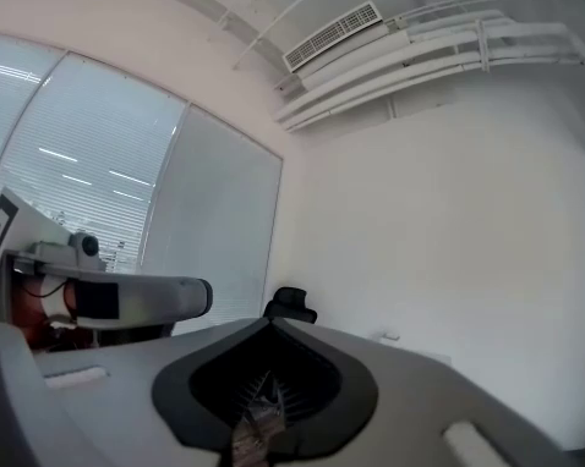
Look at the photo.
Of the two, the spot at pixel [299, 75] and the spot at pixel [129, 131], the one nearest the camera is the spot at pixel [129, 131].
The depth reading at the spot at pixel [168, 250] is 111 centimeters.
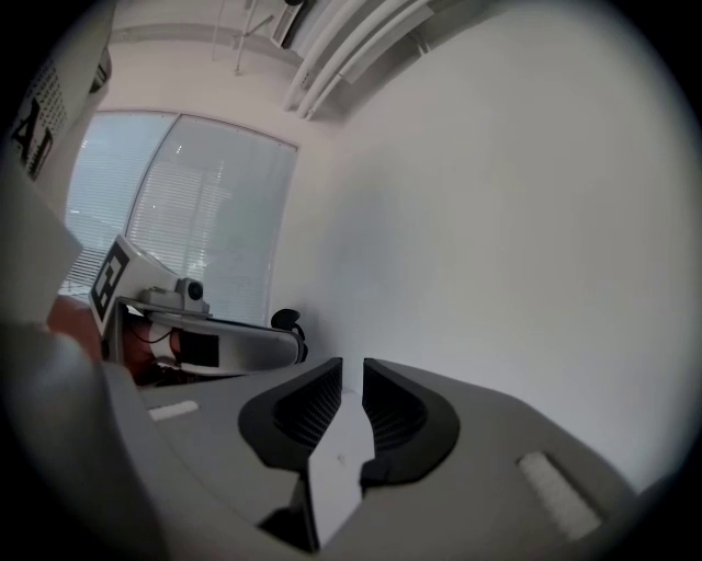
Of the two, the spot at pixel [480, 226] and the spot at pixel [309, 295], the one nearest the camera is the spot at pixel [480, 226].
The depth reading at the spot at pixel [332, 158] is 122 centimeters.
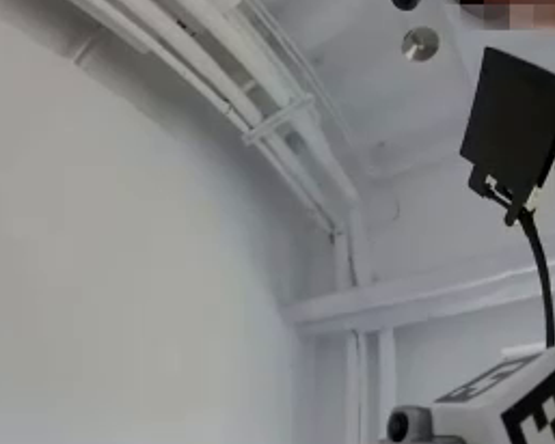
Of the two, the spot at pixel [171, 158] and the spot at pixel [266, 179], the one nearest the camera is the spot at pixel [171, 158].
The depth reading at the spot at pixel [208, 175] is 179 centimeters.
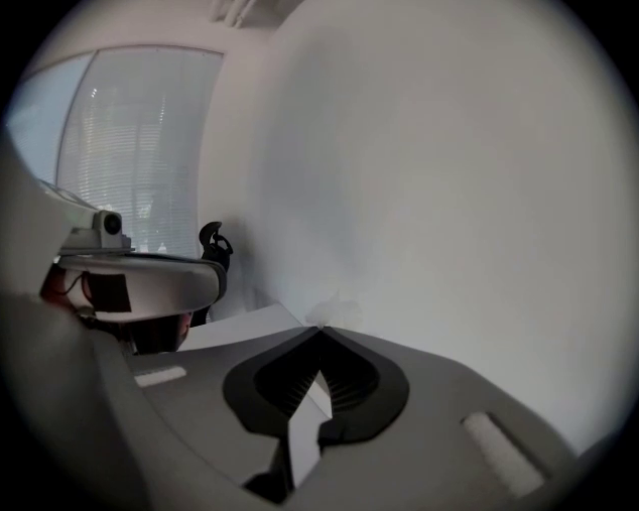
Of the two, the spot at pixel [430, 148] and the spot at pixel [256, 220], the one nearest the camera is the spot at pixel [430, 148].
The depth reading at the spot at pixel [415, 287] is 22 centimeters.
